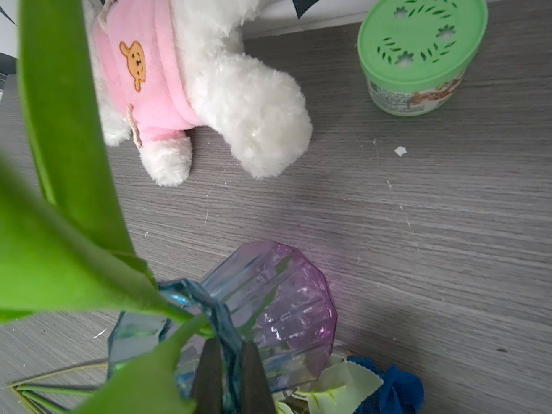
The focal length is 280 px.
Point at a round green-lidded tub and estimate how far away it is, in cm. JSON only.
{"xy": [422, 29], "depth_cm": 17.2}
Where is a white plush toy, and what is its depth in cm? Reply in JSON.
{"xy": [178, 78], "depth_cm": 23.0}
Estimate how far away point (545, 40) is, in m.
0.185
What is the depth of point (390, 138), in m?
0.217
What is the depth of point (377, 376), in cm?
16.6
